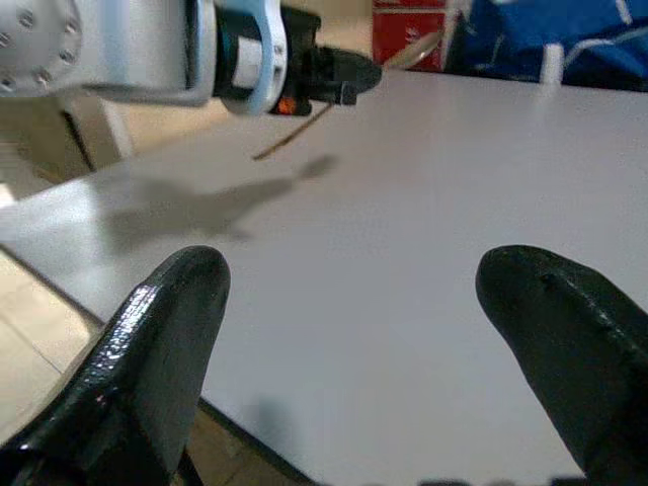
**Question:** Report the point-to-point distance between the point at x=133, y=89 and the point at x=581, y=397. Report lengths in m.
**Answer:** 0.203

**Question:** The point at x=581, y=397 — depth, in m?
**Answer:** 0.070

**Question:** How far are the point at x=620, y=39 and the point at x=250, y=401 from each other, in m?
**Answer:** 0.720

**Question:** Would you say the point at x=250, y=401 or the point at x=325, y=469 is farther from the camera?
**Answer:** point at x=250, y=401

**Question:** In three-dimensional space, how far apart are the point at x=325, y=469 and the point at x=564, y=42, in m?
**Answer:** 0.693

